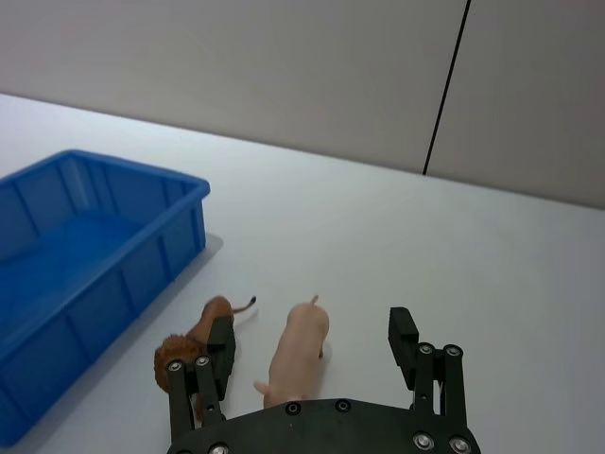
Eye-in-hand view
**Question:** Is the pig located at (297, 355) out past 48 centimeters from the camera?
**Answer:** No.

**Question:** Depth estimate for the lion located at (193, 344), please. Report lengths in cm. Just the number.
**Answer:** 21.0

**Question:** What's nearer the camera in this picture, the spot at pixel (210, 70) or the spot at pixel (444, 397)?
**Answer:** spot at pixel (444, 397)

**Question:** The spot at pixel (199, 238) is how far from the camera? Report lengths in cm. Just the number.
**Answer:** 36.6

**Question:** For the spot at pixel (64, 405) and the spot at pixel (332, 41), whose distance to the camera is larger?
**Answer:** spot at pixel (332, 41)

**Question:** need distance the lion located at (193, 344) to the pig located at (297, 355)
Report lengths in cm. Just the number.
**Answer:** 6.4

